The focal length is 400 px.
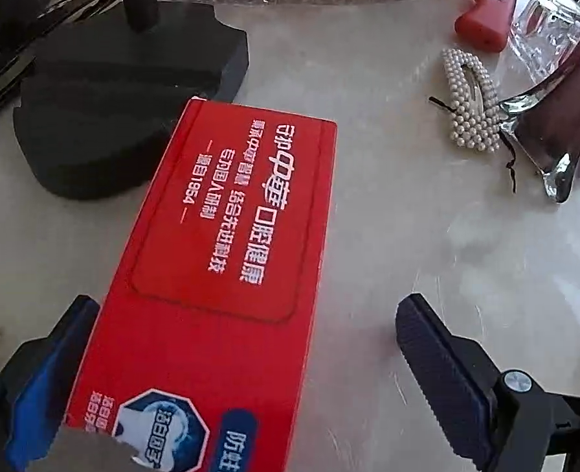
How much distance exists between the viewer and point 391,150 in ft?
0.524

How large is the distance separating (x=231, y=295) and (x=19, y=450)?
0.189 feet

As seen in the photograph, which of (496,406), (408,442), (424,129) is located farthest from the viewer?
(424,129)

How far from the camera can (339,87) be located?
17.8cm

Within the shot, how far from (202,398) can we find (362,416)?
56mm

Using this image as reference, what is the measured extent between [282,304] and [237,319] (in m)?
0.010

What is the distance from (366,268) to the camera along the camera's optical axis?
13.2 centimetres

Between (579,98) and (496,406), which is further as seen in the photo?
(579,98)

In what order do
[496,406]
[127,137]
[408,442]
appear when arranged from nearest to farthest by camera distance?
[496,406]
[408,442]
[127,137]

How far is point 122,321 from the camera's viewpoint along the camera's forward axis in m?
0.080

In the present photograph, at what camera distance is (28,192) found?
135 millimetres

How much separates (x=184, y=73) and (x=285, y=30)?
0.271ft

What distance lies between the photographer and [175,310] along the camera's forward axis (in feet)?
0.271

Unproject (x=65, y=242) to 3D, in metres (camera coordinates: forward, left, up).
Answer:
(0.127, 0.080, -0.004)

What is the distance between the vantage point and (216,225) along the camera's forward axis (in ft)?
0.309

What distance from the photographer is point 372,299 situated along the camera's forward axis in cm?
12.7

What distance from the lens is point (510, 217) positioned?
148 mm

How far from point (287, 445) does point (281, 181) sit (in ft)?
0.210

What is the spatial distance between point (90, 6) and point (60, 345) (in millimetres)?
203

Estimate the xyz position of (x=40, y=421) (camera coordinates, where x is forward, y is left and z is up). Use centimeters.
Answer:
(6.7, 5.3, -4.3)

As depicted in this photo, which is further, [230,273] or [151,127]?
[151,127]

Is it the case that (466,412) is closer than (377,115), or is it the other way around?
(466,412)

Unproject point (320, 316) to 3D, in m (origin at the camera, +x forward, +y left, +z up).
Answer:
(0.123, -0.010, -0.025)
